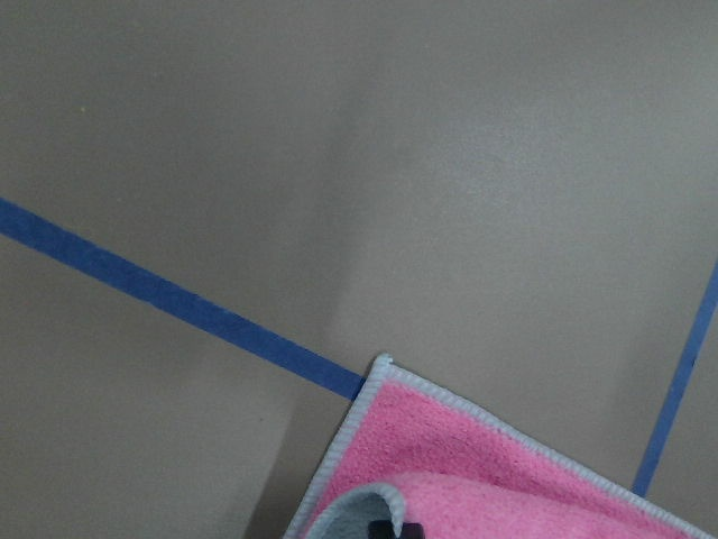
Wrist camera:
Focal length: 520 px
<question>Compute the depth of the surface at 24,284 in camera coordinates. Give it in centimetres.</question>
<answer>17.5</answer>
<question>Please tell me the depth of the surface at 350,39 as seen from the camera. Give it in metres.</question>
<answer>0.208</answer>
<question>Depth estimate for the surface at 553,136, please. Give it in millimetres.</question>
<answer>237</answer>
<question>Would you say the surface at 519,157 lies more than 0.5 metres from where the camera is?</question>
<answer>No.</answer>
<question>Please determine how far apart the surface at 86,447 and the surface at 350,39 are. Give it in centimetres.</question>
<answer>18.1</answer>
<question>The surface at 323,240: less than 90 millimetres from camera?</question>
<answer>No.</answer>
